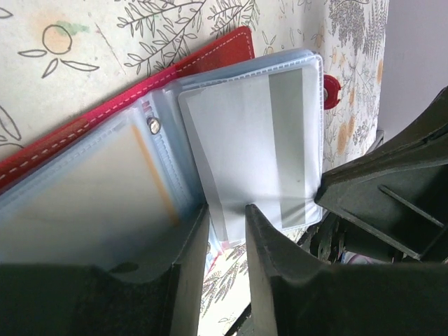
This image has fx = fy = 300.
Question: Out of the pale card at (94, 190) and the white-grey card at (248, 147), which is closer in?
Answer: Between the white-grey card at (248, 147) and the pale card at (94, 190), the nearer to the camera turns out to be the pale card.

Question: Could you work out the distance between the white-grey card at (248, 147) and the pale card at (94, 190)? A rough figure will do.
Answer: As the crow flies, the white-grey card at (248, 147) to the pale card at (94, 190) is 0.06 metres.

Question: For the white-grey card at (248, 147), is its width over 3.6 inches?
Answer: no

